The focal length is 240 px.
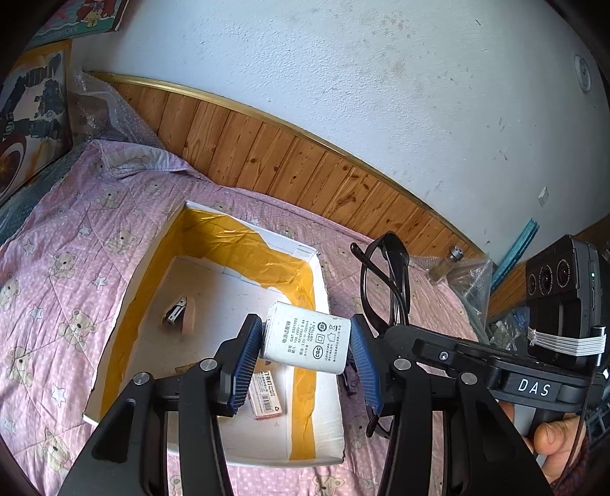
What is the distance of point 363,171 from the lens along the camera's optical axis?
630 millimetres

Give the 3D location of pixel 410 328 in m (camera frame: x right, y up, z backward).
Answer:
(0.063, -0.042, -0.125)

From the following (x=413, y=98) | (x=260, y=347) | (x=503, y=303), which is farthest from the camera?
(x=503, y=303)

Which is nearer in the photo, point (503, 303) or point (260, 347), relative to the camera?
point (260, 347)

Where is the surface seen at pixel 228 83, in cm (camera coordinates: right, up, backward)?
(-18.6, 43.0, -43.7)

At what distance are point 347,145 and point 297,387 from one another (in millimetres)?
583

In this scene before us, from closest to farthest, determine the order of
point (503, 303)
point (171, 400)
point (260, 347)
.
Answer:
1. point (171, 400)
2. point (260, 347)
3. point (503, 303)

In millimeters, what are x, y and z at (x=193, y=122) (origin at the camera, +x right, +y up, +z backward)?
(-288, 354, -485)

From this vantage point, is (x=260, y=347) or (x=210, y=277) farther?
(x=210, y=277)

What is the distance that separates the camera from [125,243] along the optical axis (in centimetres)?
32.7

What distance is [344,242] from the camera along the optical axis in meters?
0.717

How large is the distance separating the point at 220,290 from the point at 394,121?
1.988ft

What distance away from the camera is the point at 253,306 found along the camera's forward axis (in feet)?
1.273

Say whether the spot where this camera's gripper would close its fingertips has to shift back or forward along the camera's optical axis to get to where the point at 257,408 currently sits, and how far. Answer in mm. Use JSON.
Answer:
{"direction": "forward", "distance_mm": 121}

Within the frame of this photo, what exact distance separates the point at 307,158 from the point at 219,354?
1.960 ft

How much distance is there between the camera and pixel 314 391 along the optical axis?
242mm

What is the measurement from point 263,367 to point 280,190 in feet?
1.633

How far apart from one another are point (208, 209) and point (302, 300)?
20.2 cm

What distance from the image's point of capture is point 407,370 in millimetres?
73

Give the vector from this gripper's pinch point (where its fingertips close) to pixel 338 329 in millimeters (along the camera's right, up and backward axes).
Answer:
(17, 0, 19)

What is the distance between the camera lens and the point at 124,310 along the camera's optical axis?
0.577 feet

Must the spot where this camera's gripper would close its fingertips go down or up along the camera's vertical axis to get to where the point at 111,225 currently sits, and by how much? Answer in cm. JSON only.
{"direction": "up", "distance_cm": 9.7}

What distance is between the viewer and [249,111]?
49.0 cm

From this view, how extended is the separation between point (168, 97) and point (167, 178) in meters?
0.225

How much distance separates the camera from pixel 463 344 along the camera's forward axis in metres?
0.099

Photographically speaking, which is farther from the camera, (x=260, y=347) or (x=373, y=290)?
(x=373, y=290)

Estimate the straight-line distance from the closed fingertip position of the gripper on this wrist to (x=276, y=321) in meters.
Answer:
0.027
